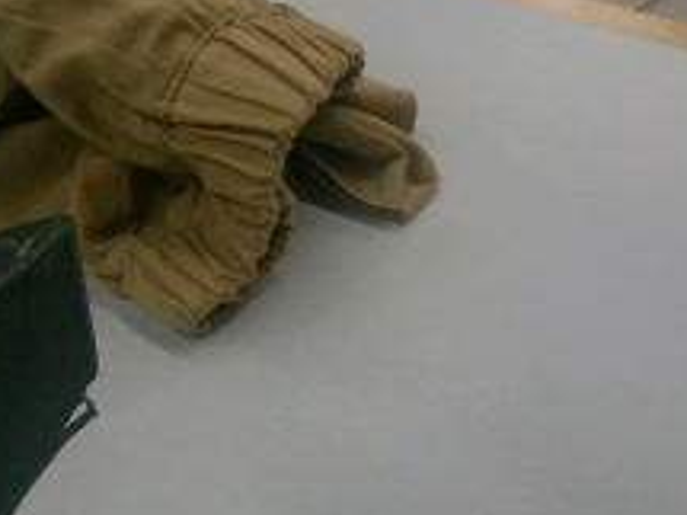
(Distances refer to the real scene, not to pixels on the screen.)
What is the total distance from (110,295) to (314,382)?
0.080m

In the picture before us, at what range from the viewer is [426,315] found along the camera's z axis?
229mm

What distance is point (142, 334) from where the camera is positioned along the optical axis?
22.4 cm

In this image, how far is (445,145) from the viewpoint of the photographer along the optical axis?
0.314 meters

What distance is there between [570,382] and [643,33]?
1.147 ft

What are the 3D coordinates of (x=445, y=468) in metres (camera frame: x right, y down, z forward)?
(0.027, 0.056, 0.183)

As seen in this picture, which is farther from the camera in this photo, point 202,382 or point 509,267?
point 509,267

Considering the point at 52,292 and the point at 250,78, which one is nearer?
the point at 52,292

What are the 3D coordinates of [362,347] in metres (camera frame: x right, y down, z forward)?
(0.006, 0.028, 0.218)

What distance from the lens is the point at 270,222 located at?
211 mm

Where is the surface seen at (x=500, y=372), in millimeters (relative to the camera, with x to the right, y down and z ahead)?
(48, 35, 208)

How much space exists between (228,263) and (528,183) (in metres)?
0.138

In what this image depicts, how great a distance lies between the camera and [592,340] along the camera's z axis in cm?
21.8

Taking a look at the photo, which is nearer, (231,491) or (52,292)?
(52,292)

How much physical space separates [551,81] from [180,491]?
0.938ft

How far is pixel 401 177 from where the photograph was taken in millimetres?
272

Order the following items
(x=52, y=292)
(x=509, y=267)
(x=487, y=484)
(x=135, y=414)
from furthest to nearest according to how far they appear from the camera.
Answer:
(x=509, y=267)
(x=135, y=414)
(x=487, y=484)
(x=52, y=292)

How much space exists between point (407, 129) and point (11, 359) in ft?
0.732

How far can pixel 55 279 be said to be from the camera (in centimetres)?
8.1

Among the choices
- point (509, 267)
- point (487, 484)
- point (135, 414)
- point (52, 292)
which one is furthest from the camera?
point (509, 267)

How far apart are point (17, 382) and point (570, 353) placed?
6.91 inches

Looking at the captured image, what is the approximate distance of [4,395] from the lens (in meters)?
0.072

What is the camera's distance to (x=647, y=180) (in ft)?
0.950
